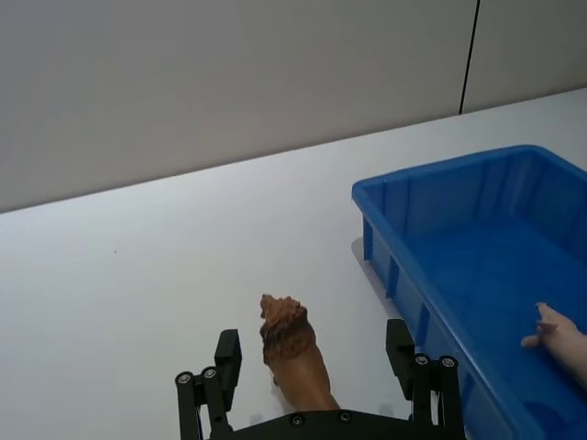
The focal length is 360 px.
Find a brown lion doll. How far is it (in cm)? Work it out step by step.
Position in the image: (292, 355)
Opposite edges: (265, 363), (317, 346)
Size in the image = √((317 - 265)² + (363 - 346)²) = 55 px
Physical size ≈ 2.8 cm
Depth = focal length · physical size / size in the image = 360 · 2.8 / 55 = 18.3 cm
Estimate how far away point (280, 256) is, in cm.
33.0
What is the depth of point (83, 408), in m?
0.225
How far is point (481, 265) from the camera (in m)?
0.296
